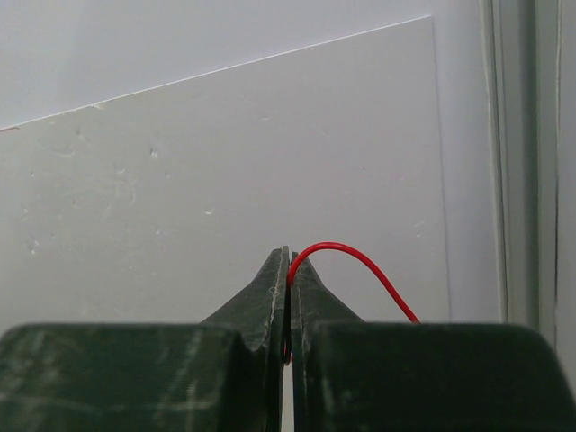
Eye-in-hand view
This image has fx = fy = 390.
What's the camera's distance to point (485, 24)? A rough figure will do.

234 mm

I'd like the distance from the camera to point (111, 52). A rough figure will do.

299 mm

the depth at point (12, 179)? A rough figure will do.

372 mm

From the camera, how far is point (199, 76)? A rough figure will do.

290 mm

